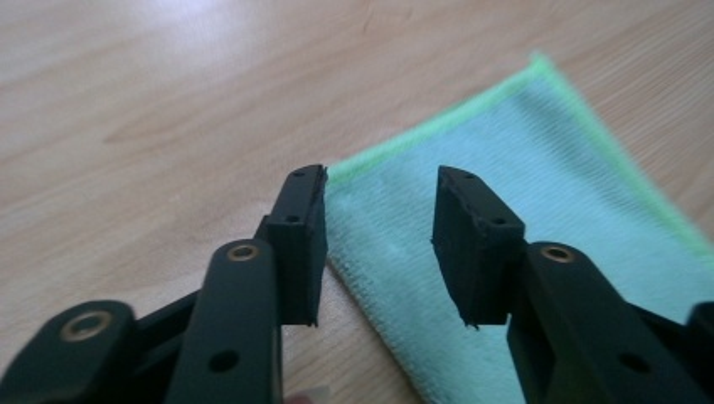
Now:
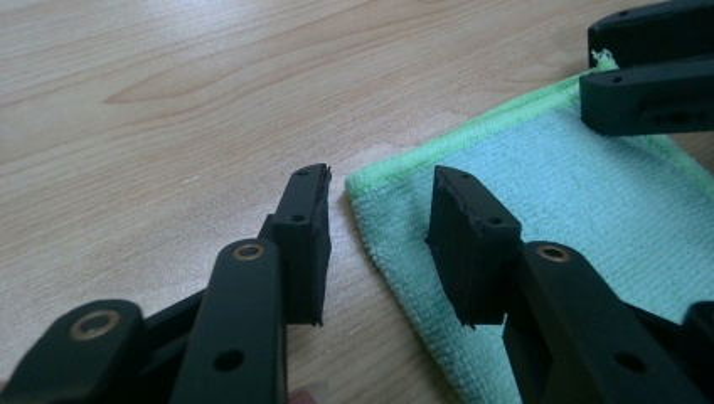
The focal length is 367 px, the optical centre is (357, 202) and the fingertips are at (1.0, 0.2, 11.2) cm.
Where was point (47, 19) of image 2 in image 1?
[56, 79]
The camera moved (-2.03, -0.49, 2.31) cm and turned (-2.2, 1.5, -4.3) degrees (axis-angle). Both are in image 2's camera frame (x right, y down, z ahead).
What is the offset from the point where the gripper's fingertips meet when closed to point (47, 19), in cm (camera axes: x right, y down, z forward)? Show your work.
Same point in image 1: (56, 79)
Lens distortion: small
Without the rotation = (56, 79) rotated by (2.2, -1.5, 4.3) degrees = (46, 37)
Shift in y = 37 - 19 = 18 px
Pixels from centre = 37 - 202 = -165 px
Depth = (focal length * move down - pixels from centre * move ahead) / shift = (367 * (-0.49) - (-165) * 2.31) / 18 = (-179.83 - (-381.15)) / 18 = 201.32 / 18 = 11.2 cm
Right of the camera = (x - centre x) * depth / focal length = (47 - 357) * 11.2 / 367 = -9.5 cm
Down from the camera = (y - centre y) * depth / focal length = (19 - 202) * 11.2 / 367 = -5.6 cm
Offset = (right, down, depth) - fingertips = (-9.5, -5.6, 11.2) - (1.0, 0.2, 11.2) = (-10.5, -5.8, 0.0) cm
Would the fingertips close on that exact spot? no
